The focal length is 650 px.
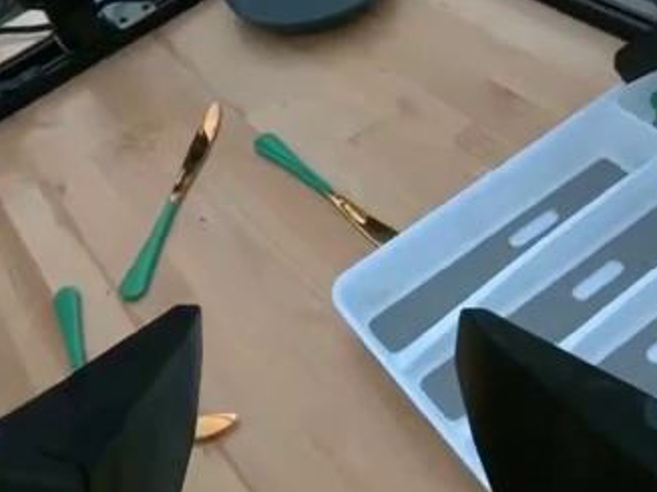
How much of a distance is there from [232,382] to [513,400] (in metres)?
0.402

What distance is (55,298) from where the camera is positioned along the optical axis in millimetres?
539

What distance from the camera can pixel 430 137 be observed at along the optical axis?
0.577 meters

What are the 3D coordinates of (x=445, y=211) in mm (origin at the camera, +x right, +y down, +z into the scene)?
(83, -25, 479)

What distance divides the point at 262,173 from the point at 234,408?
21.9cm

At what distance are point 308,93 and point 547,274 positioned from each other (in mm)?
292

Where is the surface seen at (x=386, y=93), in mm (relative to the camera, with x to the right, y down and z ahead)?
(54, -145, 619)

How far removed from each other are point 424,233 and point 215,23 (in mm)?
412

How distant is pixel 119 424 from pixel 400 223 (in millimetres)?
473

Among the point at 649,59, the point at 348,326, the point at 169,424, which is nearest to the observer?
the point at 169,424

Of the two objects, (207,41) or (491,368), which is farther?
(207,41)

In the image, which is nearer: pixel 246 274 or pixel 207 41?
pixel 246 274

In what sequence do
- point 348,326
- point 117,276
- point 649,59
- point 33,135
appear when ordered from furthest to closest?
point 33,135
point 117,276
point 348,326
point 649,59

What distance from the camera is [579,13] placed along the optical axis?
62.9 cm

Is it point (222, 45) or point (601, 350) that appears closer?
point (601, 350)

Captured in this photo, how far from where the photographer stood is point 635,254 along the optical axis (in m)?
0.473

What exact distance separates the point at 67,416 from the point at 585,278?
452mm

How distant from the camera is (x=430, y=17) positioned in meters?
0.674

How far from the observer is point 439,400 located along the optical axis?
1.423ft

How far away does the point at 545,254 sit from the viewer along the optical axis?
1.562ft

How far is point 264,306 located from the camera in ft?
1.656

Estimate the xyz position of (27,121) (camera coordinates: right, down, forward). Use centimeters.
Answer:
(-33.5, -13.8, 69.2)

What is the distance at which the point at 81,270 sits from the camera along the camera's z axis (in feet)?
1.818
